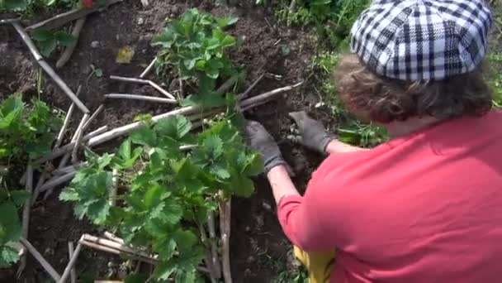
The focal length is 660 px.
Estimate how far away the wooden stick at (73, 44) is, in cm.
269.1
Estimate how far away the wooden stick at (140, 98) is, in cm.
261.3
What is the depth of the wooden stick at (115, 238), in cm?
243.6
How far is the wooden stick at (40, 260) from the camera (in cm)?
244.9
